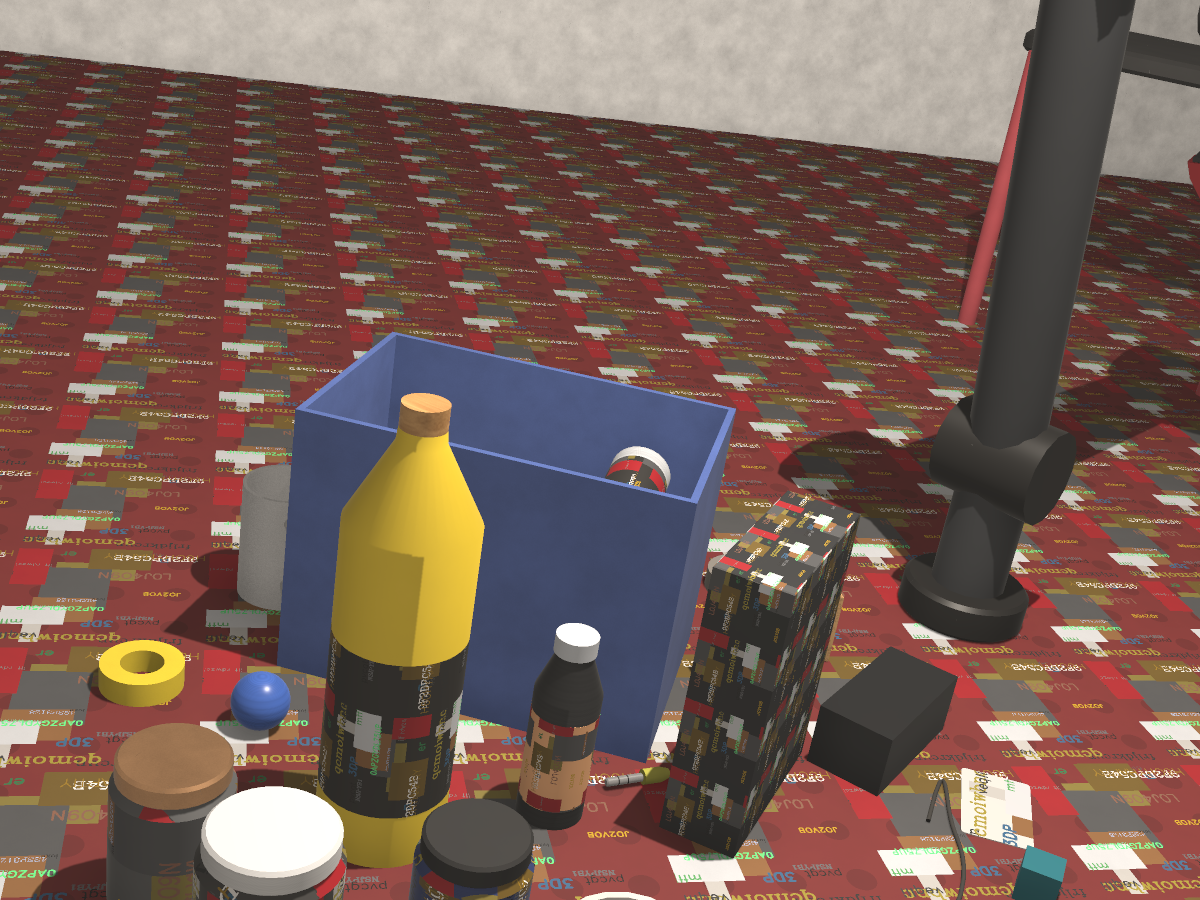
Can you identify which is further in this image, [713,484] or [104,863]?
[713,484]

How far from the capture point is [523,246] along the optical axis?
233.4cm

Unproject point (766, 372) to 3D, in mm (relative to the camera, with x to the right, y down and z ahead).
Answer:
(227, -105, 1944)

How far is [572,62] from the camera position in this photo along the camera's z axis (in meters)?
3.417

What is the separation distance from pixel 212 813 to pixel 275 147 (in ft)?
7.054

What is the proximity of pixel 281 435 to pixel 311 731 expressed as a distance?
53.2 cm

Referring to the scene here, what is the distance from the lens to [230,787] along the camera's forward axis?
2.769 feet

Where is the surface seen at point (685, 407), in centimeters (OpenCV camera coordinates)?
(7.1, -3.5, 117.9)

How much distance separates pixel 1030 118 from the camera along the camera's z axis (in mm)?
1136

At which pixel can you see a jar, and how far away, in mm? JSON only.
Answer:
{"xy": [270, 848], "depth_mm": 714}

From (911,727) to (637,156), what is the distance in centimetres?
221.0

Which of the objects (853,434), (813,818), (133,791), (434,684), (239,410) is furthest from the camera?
(853,434)

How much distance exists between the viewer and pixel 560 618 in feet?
3.450

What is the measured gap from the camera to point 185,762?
2.730 ft

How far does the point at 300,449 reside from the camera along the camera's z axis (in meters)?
1.050

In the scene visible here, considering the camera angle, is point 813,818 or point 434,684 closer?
point 434,684

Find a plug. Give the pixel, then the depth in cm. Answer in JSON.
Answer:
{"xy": [641, 777], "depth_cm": 105.1}

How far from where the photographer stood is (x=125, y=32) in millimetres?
3178

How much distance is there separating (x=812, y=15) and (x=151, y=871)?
120.92 inches
